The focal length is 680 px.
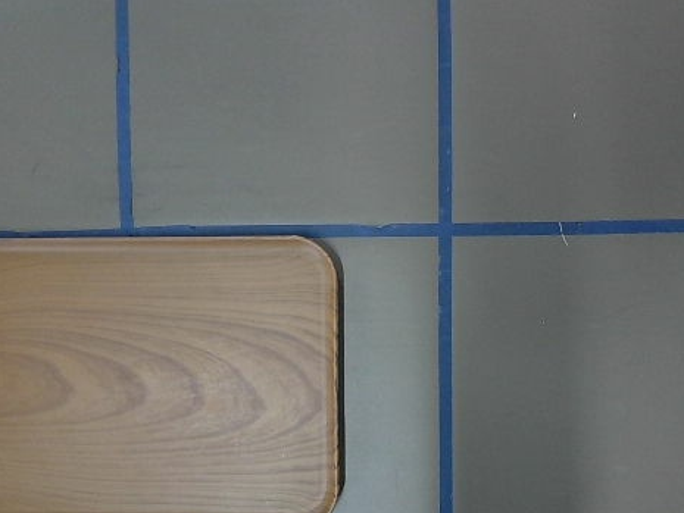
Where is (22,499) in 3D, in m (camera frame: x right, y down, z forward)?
(-0.248, 0.189, 0.534)

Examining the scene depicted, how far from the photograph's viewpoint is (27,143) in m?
0.541

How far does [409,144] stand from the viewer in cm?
51.6

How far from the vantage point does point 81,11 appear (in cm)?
53.9

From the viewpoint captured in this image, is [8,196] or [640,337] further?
[8,196]

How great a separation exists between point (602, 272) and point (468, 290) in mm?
100

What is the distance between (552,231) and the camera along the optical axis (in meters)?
0.505

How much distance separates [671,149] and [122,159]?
41.2cm

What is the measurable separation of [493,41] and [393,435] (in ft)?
1.001

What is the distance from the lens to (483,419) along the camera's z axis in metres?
0.506

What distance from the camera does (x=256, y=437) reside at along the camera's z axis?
1.702 ft

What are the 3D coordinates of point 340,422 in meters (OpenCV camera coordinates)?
(-0.001, 0.126, 0.513)

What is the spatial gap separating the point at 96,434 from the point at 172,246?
0.157m

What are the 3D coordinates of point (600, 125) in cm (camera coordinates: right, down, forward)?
(19.2, -9.7, 50.3)

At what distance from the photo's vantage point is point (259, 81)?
1.728 feet

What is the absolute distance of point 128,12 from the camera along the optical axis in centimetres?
53.6

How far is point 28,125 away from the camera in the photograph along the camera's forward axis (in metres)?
0.541

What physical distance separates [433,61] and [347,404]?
26.7cm

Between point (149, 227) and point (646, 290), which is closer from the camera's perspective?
point (646, 290)

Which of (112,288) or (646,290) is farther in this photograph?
(112,288)

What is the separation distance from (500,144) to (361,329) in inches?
6.85
